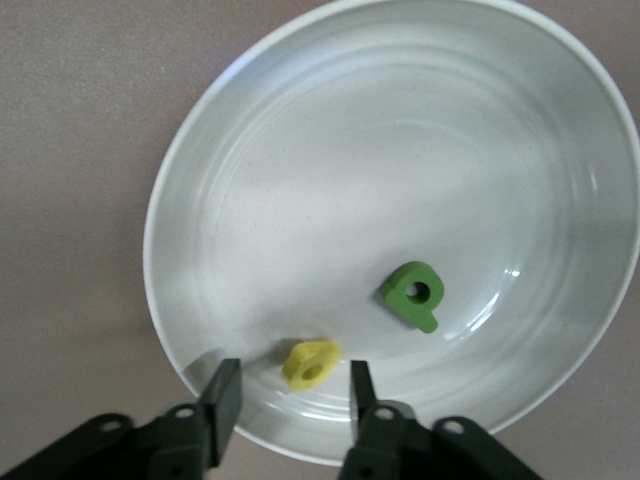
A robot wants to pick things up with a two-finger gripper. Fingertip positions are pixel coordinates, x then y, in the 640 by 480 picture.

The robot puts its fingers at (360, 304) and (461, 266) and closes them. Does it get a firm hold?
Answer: Yes

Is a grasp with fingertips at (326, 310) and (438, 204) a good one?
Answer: No

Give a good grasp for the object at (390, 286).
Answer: [[384, 327], [458, 260]]

